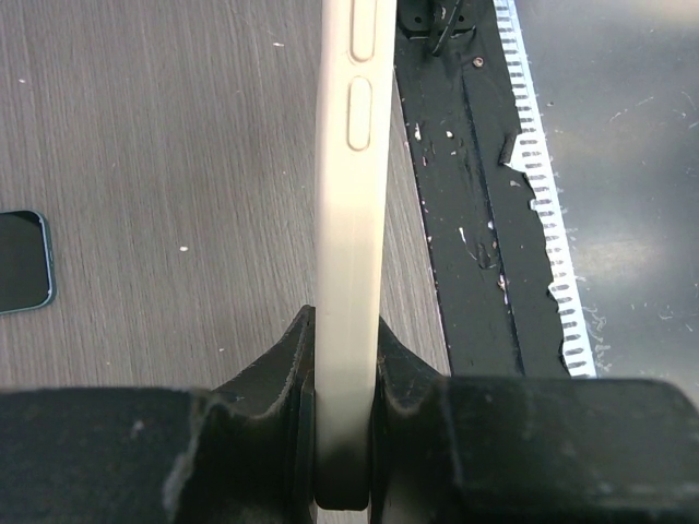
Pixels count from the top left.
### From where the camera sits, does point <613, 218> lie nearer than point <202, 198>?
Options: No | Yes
No

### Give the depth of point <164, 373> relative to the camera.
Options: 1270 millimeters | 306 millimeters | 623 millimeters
306 millimeters

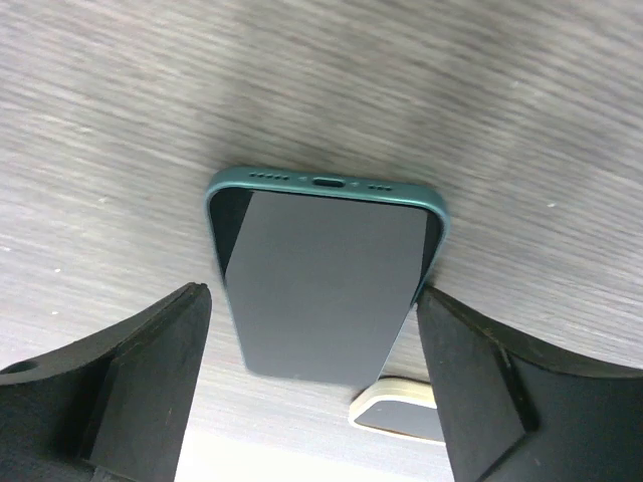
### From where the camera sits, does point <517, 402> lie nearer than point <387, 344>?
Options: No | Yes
Yes

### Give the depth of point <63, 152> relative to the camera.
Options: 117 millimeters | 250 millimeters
117 millimeters

